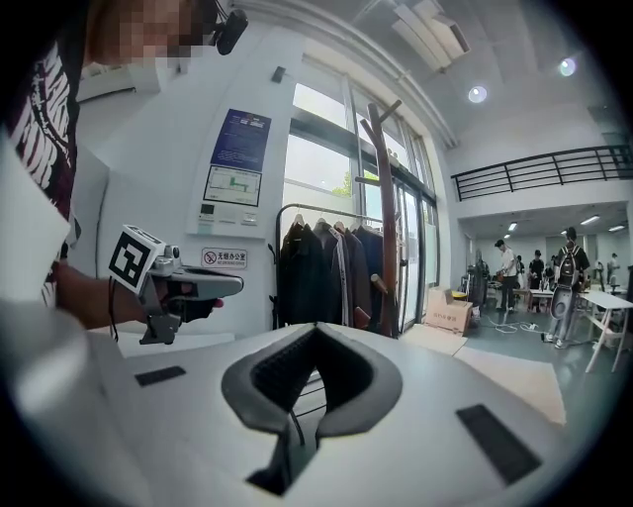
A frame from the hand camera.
Which has more distance from the camera: the surface at (397, 168) or the surface at (295, 297)? Answer: surface at (397, 168)
Find the distance between the surface at (347, 184) and the camera. (in metres) Just the number. Answer: 1.60
Can you measure the surface at (395, 154) to the surface at (413, 146)? (in metres) Just the number. Answer: 1.76
Say the depth of the surface at (395, 154). (in metres) Just the number. Answer: 1.90
For this image, determine the depth of the surface at (395, 159). (in metres) Just the number. Answer: 1.90
the camera and the surface at (413, 146) less than 4.7 metres apart? Answer: yes
Estimate depth: the surface at (405, 285). (in metres) Just the number. Answer: 2.02
